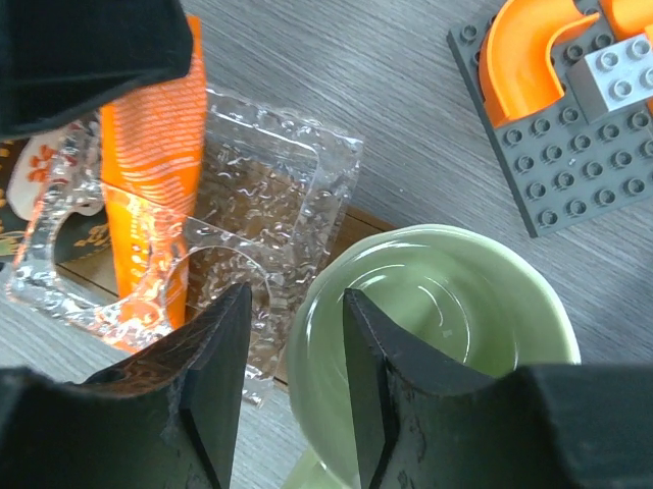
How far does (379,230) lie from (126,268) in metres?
0.126

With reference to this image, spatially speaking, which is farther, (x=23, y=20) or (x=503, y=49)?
(x=503, y=49)

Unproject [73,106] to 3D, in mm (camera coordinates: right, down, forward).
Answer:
(-52, -29, 88)

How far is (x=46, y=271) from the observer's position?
0.503 ft

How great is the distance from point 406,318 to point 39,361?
21.6 centimetres

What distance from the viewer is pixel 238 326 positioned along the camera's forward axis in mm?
121

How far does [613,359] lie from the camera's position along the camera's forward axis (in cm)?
24.6

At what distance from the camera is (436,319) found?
20.8cm

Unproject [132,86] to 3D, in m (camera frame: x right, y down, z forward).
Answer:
(-0.049, -0.040, 0.108)

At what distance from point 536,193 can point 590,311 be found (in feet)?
0.235

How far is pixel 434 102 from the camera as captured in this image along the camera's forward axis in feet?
0.848

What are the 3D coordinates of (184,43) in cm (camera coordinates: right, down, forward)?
(-4.2, -5.9, 12.6)

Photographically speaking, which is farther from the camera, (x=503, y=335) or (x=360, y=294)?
(x=503, y=335)

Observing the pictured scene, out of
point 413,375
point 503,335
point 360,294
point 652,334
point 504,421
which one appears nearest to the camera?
point 504,421

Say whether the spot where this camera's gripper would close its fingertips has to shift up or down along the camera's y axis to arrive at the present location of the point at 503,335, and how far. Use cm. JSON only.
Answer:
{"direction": "down", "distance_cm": 1.9}

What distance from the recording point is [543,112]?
24.7cm

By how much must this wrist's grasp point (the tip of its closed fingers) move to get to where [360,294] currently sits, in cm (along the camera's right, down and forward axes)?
(2.1, -0.2, -1.7)

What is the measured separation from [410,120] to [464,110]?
0.031m

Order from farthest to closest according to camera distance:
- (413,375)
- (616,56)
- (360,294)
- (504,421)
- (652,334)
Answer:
(652,334) → (616,56) → (360,294) → (413,375) → (504,421)

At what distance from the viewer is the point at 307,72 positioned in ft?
0.858

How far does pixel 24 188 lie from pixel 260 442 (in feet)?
0.585

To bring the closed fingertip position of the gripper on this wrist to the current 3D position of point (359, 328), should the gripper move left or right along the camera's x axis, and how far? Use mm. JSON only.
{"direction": "right", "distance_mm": 19}

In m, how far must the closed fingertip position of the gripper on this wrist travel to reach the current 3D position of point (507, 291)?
0.085

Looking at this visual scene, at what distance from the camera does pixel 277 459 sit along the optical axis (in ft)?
0.803

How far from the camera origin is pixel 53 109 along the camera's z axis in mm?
83

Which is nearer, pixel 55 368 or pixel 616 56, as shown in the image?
pixel 616 56

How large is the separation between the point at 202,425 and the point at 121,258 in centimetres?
9.4
